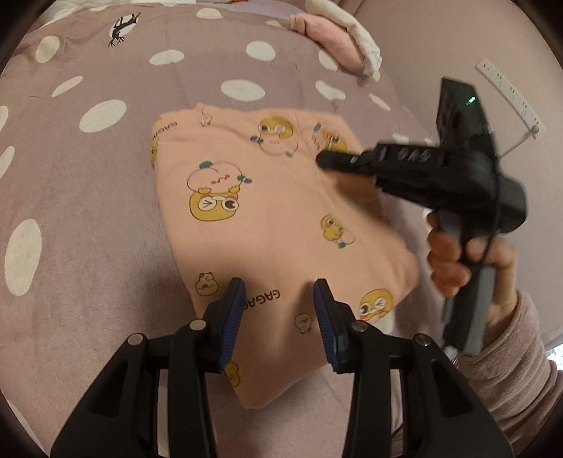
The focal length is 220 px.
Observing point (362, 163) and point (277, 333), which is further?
point (362, 163)

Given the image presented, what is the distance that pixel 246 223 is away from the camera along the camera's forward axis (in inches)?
5.25

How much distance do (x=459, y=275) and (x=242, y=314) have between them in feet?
0.496

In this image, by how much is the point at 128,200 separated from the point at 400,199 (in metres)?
0.314

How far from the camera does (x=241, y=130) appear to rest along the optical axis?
0.562 ft

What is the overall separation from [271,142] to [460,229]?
16.9 cm

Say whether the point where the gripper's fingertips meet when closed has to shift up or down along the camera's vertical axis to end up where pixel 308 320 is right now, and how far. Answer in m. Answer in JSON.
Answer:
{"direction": "down", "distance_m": 0.020}

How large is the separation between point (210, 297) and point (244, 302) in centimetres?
2.0

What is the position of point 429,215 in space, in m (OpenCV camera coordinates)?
(0.118, -0.013, 0.144)

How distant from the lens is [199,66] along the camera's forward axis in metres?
0.267

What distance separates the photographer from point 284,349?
0.372ft

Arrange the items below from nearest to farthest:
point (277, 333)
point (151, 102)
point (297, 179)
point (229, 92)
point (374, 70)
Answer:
point (277, 333) → point (297, 179) → point (151, 102) → point (229, 92) → point (374, 70)

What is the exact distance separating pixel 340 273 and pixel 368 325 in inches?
2.64

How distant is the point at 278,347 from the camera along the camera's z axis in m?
0.113

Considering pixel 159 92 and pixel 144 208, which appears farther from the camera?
pixel 159 92

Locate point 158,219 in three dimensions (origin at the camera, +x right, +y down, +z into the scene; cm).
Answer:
(-9.2, -0.8, 14.3)

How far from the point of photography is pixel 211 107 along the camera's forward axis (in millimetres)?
172

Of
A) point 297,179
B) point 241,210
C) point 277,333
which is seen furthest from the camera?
point 297,179

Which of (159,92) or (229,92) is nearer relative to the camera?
(159,92)

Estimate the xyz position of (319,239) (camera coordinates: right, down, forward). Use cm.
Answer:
(2.6, 0.6, 14.8)

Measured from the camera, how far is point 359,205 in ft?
0.590

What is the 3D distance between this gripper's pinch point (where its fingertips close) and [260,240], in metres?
0.031

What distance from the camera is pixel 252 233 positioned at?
132 mm

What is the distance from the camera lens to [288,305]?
12.3 centimetres

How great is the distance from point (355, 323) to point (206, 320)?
0.202 ft

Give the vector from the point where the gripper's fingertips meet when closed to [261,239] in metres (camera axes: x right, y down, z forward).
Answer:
(-0.012, -0.029, 0.002)

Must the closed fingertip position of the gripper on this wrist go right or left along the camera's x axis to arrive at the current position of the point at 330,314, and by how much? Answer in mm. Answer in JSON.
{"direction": "right", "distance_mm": 21}
